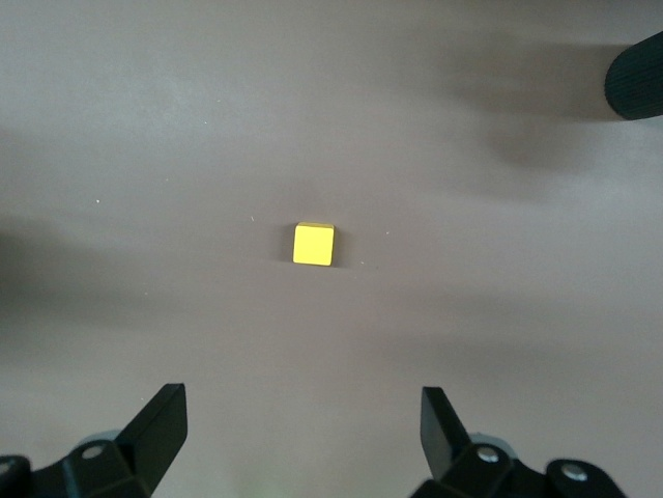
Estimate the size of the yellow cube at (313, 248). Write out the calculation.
Physical size: about 5.3 cm
Edges: (312, 263), (315, 223)
Apparent size = sqrt((315 - 312)^2 + (263 - 223)^2) = 40 px
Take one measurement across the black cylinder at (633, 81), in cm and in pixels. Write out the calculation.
Physical size: about 8.8 cm
Edges: (633, 45), (633, 118)
Apparent size = 118 - 45 = 73 px
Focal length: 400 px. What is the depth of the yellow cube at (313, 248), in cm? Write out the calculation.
Depth = focal length * physical size / apparent size = 400 * 5.3 / 40 = 53.0 cm
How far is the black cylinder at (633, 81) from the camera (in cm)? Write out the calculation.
Depth = focal length * physical size / apparent size = 400 * 8.8 / 73 = 48.2 cm
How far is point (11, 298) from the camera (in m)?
0.59
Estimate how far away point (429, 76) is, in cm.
53.0
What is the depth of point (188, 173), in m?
0.56
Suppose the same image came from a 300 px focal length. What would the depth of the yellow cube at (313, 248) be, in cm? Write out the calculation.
Depth = focal length * physical size / apparent size = 300 * 5.3 / 40 = 39.8 cm
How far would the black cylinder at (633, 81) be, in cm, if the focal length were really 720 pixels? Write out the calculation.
Depth = focal length * physical size / apparent size = 720 * 8.8 / 73 = 86.8 cm
